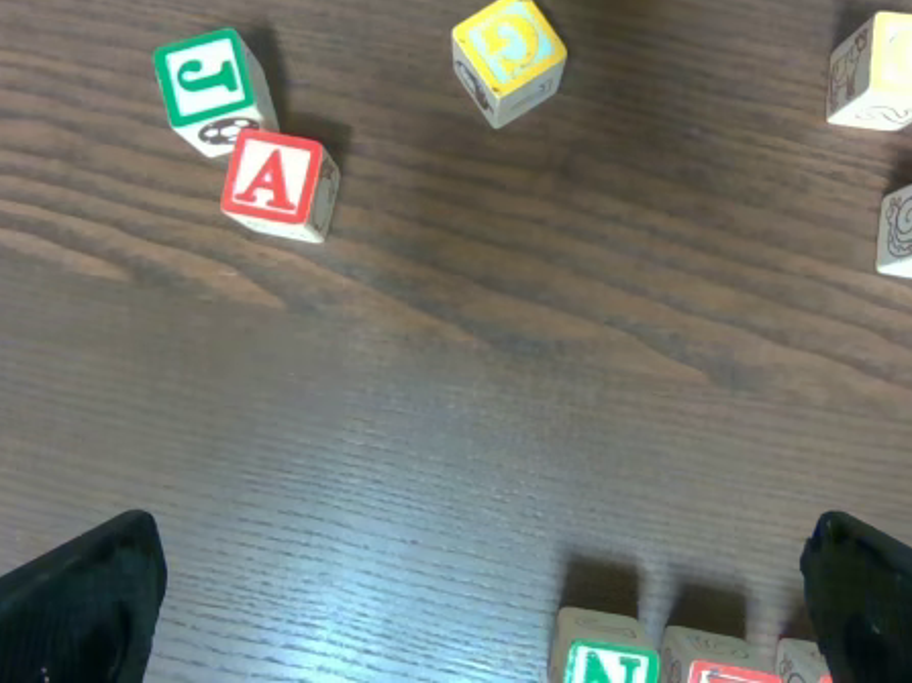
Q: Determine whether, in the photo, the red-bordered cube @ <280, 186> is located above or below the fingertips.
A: above
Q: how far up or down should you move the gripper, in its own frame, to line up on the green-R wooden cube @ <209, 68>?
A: up by 5.0cm
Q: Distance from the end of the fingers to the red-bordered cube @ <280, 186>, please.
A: 16.3cm
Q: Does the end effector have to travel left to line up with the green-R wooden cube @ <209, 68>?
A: yes
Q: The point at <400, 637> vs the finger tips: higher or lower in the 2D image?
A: lower
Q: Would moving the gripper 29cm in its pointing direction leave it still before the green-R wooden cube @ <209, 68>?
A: no
